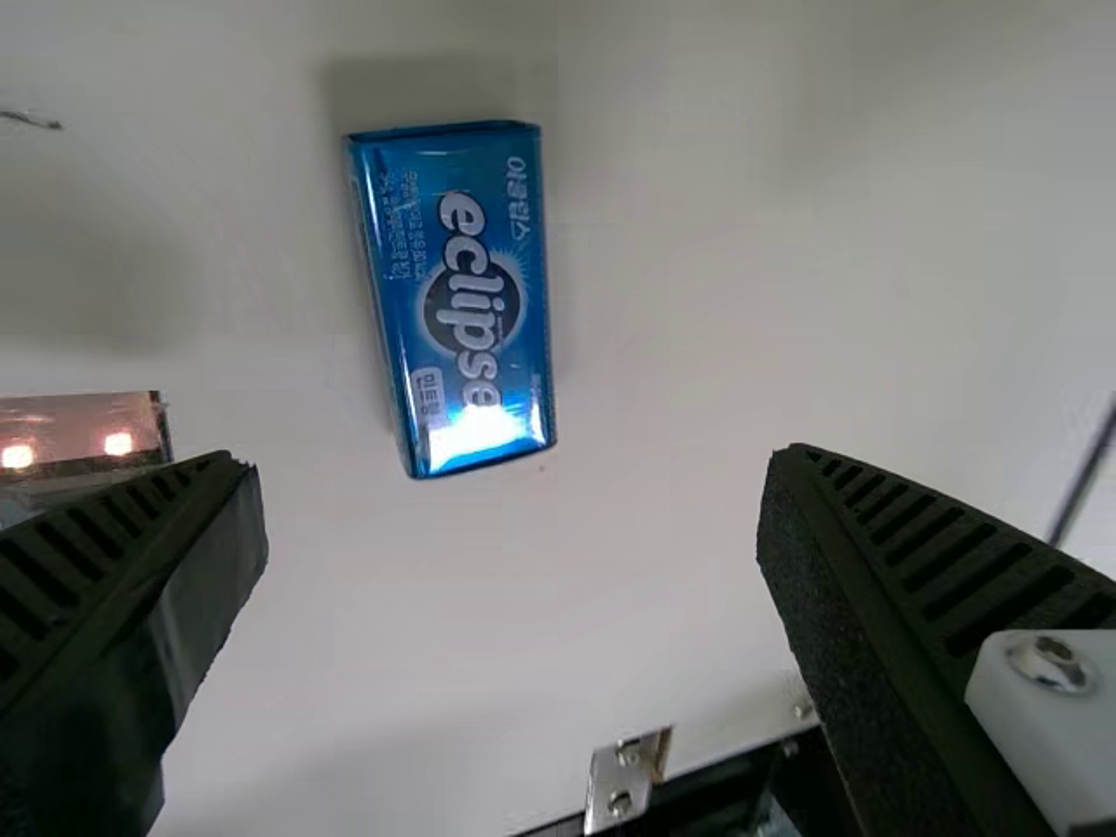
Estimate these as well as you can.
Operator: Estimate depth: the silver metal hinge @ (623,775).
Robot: Roughly 0.289 meters
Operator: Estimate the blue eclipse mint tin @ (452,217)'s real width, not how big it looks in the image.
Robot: Roughly 0.034 meters
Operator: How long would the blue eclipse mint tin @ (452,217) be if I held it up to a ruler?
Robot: Roughly 0.070 meters
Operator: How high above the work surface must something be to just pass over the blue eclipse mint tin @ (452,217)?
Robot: Roughly 0.027 meters
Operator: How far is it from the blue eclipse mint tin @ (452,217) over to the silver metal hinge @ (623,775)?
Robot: Roughly 0.258 meters
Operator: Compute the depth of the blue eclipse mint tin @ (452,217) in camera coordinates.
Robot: Roughly 0.124 meters
